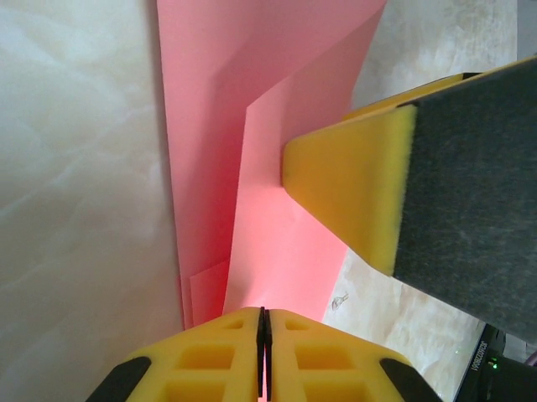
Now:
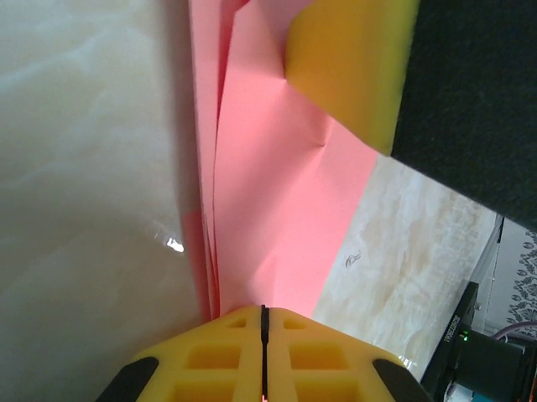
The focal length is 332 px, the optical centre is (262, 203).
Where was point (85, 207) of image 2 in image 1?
[74, 293]
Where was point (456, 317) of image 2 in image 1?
[483, 343]
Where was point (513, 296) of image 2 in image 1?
out of view
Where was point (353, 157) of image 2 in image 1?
hidden
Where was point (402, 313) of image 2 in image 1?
[410, 346]
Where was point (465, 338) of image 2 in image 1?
[494, 366]
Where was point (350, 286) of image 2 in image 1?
[340, 325]
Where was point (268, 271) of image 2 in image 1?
hidden
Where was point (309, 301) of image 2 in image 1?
hidden
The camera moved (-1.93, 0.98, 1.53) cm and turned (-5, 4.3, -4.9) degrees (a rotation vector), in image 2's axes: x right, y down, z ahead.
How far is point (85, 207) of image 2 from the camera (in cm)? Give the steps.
Same point in image 1: (74, 293)
Lens distortion: small
Without the rotation = (74, 293) rotated by (5, -4.3, 4.9) degrees = (37, 248)
Parallax in x = 37 - 85 = -48 px
Pixels from centre = 37 - 262 = -225 px
Depth = (focal length · move right - pixels from centre · move ahead) / parallax = (332 · (-1.93) - (-225) · 1.53) / (-48) = (-640.76 - (-344.25)) / (-48) = -296.51 / (-48) = 6.2 cm
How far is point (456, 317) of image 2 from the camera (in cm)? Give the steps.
Same point in image 1: (483, 343)
Lens distortion: small
Without the rotation = (483, 343) rotated by (5, -4.3, 4.9) degrees = (432, 321)
Parallax in x = 432 - 456 = -24 px
Pixels from centre = 432 - 262 = 170 px
Depth = (focal length · move right - pixels from centre · move ahead) / parallax = (332 · (-1.93) - 170 · 1.53) / (-24) = (-640.76 - 260.1) / (-24) = -900.86 / (-24) = 37.5 cm
